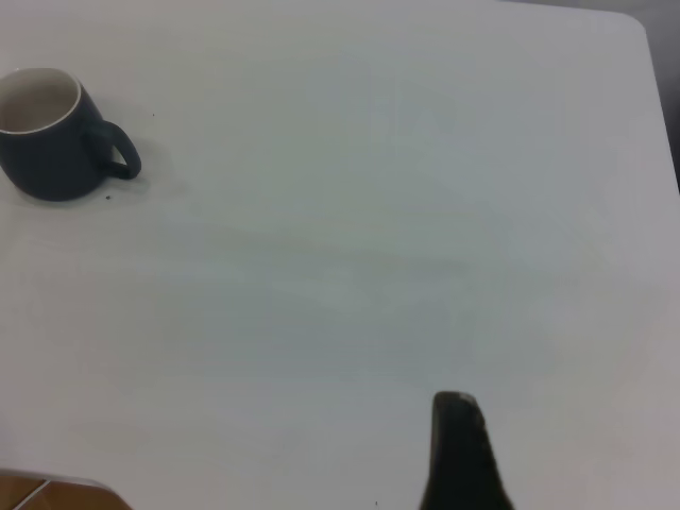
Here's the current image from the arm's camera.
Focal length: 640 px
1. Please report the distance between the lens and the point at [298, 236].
about 54.1 centimeters
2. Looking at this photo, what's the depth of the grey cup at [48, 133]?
about 49.6 centimeters
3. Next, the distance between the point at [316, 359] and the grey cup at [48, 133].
about 26.6 centimeters
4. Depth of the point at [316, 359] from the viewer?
about 48.5 centimeters
